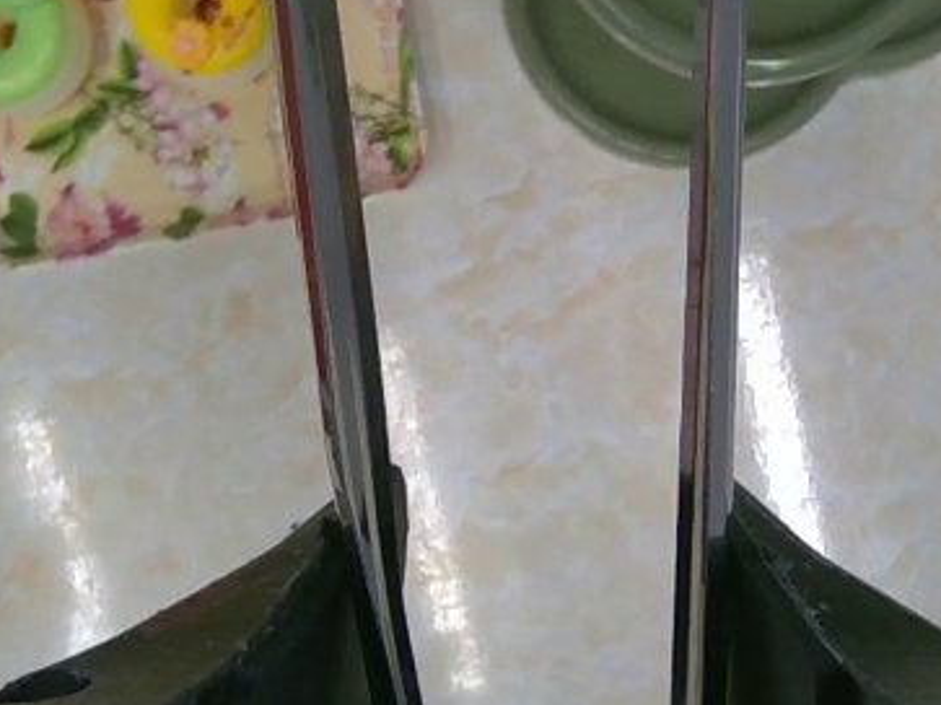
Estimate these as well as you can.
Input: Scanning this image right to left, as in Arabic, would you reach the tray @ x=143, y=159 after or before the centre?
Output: After.
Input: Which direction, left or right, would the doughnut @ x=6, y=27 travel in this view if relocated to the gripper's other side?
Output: Right.
